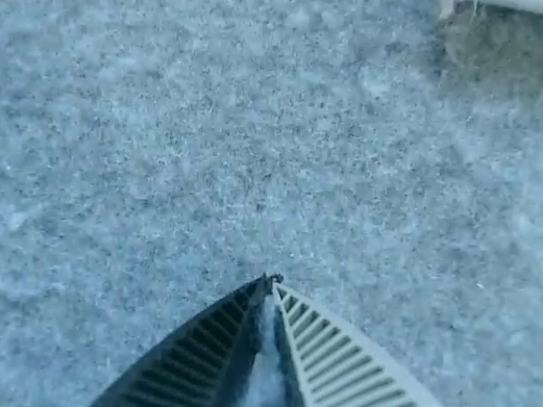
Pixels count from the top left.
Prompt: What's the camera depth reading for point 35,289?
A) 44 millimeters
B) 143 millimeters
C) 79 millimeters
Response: B) 143 millimeters

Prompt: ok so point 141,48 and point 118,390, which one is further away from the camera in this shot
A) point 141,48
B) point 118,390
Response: A) point 141,48

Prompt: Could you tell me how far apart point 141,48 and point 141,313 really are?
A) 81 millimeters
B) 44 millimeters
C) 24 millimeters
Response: A) 81 millimeters

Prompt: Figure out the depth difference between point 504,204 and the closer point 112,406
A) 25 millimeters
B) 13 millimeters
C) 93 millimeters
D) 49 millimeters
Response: D) 49 millimeters

